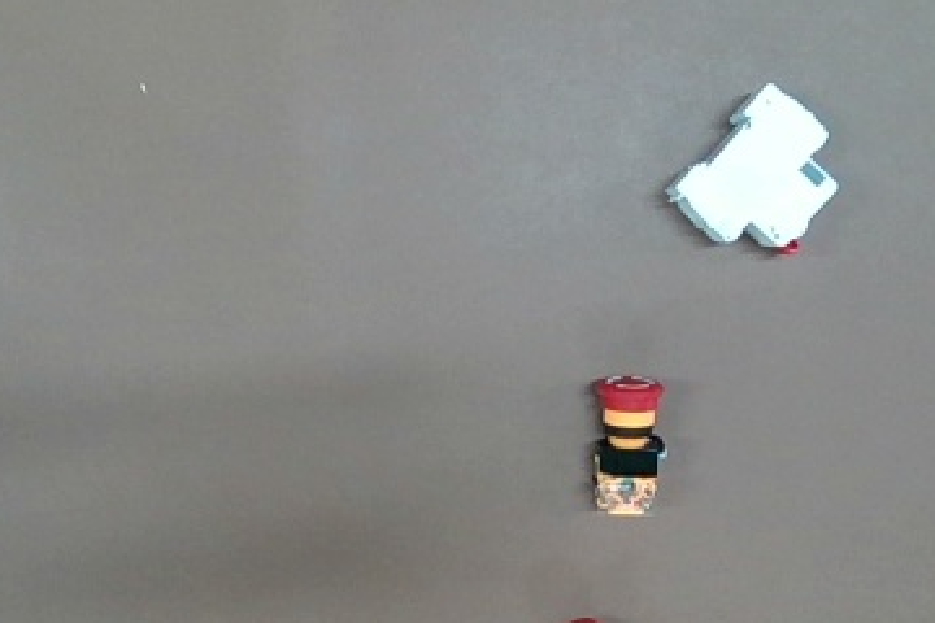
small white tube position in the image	Not in view.
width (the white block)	83 millimeters.
